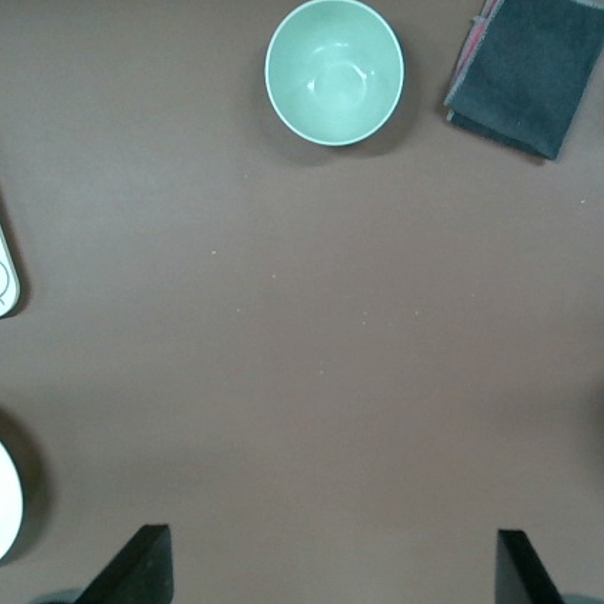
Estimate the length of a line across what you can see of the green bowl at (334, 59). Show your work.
Actual size ≈ 12.1 cm
Edge pixels: (264, 71), (403, 71)
Size in pixels = 403 - 264 = 139 px
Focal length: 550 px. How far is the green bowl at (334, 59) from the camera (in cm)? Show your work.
Distance = focal length × actual size / size in pixels = 550 × 12.1 / 139 = 47.9 cm
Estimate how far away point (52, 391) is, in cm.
60.1
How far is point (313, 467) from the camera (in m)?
0.611
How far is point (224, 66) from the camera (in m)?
0.527
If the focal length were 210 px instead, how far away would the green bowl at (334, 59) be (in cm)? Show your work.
Distance = focal length × actual size / size in pixels = 210 × 12.1 / 139 = 18.3 cm
